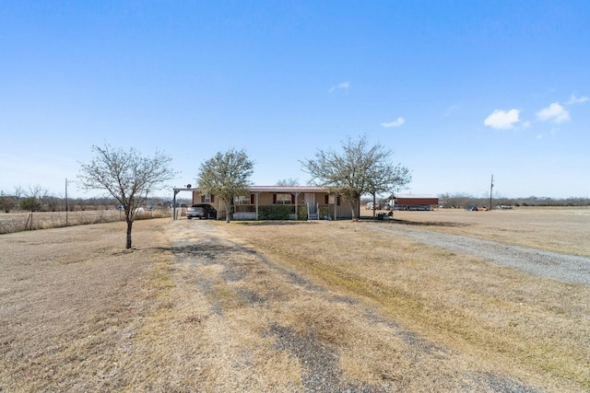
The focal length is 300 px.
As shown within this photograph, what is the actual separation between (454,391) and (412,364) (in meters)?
0.54

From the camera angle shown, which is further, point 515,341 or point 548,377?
point 515,341

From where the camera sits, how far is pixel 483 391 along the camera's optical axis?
2.97 meters

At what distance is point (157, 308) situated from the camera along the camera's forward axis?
519 cm

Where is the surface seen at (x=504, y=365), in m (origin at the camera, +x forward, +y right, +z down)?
(3.53, 2.51, 2.03)

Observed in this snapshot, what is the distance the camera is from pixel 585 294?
19.7 feet

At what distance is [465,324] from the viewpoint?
4.78 m

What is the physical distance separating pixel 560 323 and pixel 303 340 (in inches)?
164

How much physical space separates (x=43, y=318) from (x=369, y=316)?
5237 mm

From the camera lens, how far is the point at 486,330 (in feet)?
14.9

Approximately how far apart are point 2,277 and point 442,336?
9717 millimetres

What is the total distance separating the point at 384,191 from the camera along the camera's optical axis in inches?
914

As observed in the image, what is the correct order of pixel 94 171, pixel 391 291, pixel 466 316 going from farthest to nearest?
1. pixel 94 171
2. pixel 391 291
3. pixel 466 316

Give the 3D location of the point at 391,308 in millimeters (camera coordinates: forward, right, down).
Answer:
(5438, 1775, 2073)

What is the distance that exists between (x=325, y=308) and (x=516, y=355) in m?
2.72

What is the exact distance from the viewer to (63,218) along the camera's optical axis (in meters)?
24.0

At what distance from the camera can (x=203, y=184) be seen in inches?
893

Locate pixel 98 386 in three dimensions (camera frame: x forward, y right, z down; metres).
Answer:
(3.04, -2.02, 1.95)

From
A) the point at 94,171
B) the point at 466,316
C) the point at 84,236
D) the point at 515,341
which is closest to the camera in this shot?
the point at 515,341

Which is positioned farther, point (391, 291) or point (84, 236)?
point (84, 236)

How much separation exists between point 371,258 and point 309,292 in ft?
12.9

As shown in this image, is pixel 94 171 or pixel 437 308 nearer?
pixel 437 308

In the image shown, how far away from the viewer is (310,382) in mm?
3100
